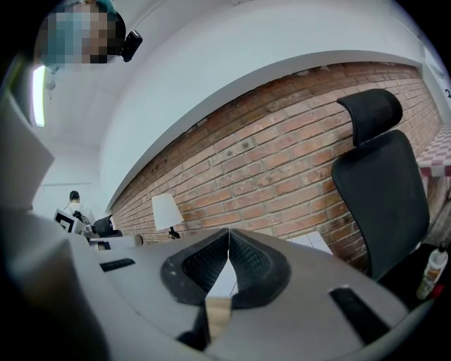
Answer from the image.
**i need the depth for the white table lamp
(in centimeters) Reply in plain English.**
Depth: 48 cm.

